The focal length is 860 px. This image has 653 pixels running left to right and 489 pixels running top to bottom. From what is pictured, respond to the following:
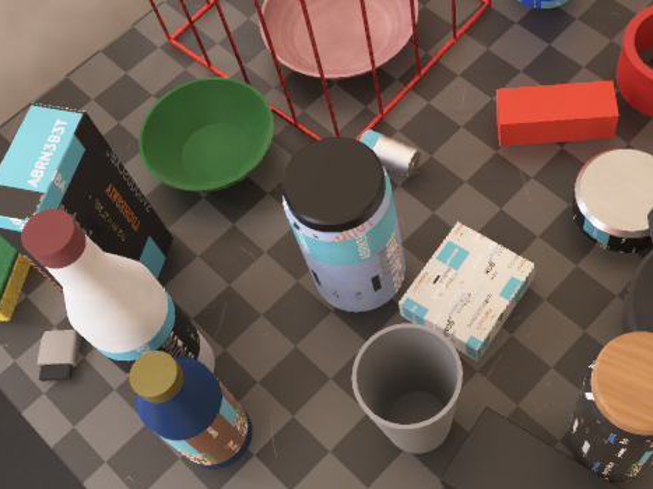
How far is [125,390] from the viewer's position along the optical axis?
0.703m

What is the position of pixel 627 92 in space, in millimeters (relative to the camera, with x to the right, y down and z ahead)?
(268, -136, 745)

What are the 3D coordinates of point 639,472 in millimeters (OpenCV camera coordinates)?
(220, 161, 581)

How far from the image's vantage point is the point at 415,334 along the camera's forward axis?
577mm

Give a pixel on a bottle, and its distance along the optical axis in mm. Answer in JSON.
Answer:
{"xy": [111, 295], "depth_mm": 548}

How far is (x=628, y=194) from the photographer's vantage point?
671 mm

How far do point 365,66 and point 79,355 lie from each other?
14.14 inches

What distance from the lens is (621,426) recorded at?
49.5cm

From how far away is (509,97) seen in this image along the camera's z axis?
2.409ft

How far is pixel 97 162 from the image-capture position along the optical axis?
62.5cm

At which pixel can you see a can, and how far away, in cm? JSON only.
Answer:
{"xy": [620, 197], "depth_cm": 67.1}

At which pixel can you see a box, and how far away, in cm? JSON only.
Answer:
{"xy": [76, 185], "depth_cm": 60.4}

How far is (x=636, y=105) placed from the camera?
742 mm

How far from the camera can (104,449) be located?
0.683 metres

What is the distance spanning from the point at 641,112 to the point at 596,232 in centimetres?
14.5
